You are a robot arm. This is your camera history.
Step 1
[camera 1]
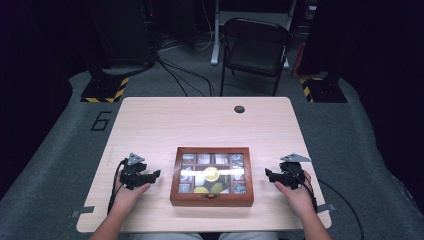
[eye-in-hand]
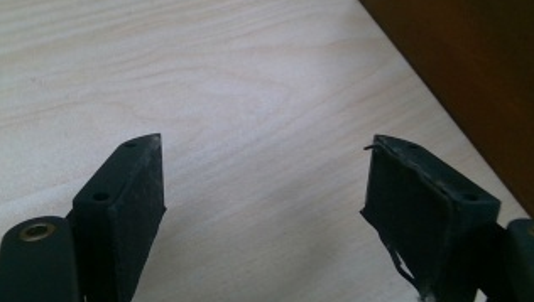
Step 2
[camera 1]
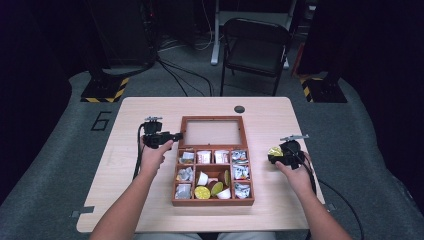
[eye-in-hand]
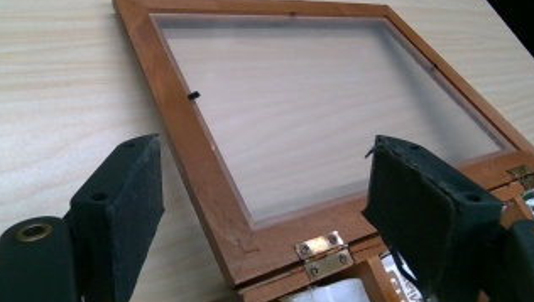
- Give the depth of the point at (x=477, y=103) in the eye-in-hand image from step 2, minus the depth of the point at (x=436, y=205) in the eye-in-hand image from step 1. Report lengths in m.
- 0.222 meters
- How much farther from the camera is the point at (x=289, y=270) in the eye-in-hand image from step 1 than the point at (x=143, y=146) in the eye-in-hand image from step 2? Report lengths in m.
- 0.021 meters
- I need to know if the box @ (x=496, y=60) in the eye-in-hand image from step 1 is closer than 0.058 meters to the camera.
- no
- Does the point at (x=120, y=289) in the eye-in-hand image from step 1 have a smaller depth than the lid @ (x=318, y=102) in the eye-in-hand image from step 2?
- yes
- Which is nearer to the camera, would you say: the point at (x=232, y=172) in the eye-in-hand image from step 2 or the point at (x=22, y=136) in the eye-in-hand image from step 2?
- the point at (x=22, y=136) in the eye-in-hand image from step 2
